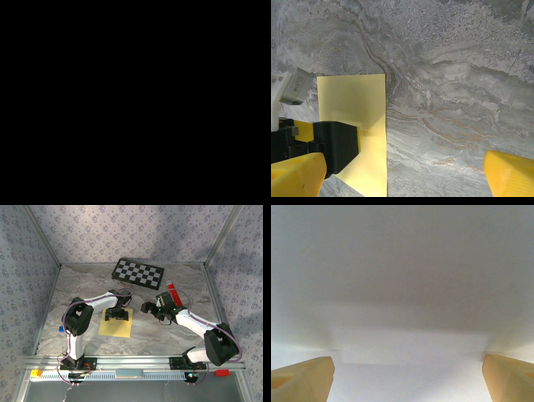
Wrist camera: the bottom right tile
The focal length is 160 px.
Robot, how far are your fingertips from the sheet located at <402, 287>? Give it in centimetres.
4.5

